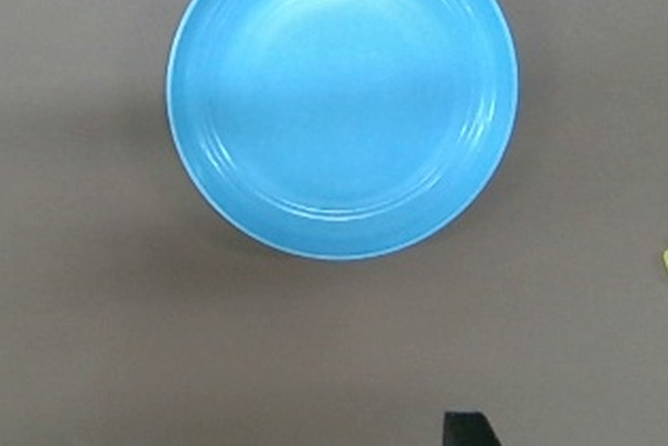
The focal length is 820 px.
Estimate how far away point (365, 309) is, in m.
0.513
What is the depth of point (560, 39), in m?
0.481
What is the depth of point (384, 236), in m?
0.484
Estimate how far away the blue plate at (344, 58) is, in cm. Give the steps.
Real span ≈ 19.6 cm
Opposite edges: (168, 87), (516, 87)
Span in pixels = 516 - 168 = 348 px
Distance = focal length · real span / span in pixels = 820 · 19.6 / 348 = 46.2 cm
